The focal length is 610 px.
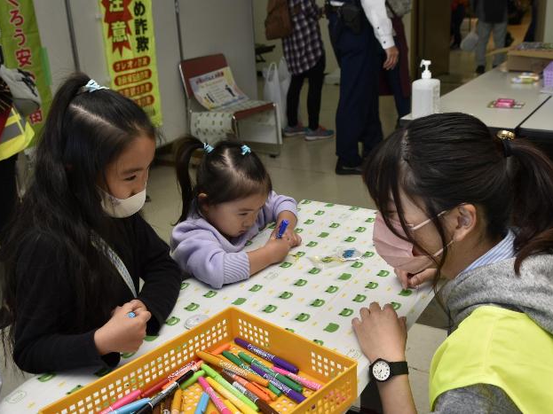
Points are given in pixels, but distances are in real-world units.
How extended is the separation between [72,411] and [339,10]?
128 inches

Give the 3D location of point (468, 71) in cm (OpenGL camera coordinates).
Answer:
(241, 170, -762)

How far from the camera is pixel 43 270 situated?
3.74 feet

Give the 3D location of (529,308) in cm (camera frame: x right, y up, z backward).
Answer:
(37, -15, -90)

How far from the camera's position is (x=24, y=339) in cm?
112

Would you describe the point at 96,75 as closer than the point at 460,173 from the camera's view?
No

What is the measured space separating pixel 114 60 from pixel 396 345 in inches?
130

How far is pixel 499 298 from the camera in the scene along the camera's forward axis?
936mm

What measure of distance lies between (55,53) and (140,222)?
246 cm

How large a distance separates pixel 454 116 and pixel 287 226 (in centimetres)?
69

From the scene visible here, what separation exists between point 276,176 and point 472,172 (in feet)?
11.1

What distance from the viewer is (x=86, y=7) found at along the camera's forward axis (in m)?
3.70

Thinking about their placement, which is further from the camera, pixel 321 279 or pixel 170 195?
pixel 170 195

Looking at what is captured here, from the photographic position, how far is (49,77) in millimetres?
3501

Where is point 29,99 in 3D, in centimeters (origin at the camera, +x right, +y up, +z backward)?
(-110, 48, -271)

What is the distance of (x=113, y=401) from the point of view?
1.01 meters

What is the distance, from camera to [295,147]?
5.03 m

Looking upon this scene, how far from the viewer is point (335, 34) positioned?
3864 mm

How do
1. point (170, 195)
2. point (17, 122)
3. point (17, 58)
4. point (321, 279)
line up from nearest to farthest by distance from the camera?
point (321, 279)
point (17, 122)
point (17, 58)
point (170, 195)

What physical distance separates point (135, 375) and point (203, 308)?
1.02 ft

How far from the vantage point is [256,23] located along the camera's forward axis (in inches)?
310

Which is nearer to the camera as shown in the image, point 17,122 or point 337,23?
point 17,122

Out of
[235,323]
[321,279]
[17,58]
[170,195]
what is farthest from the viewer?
[170,195]
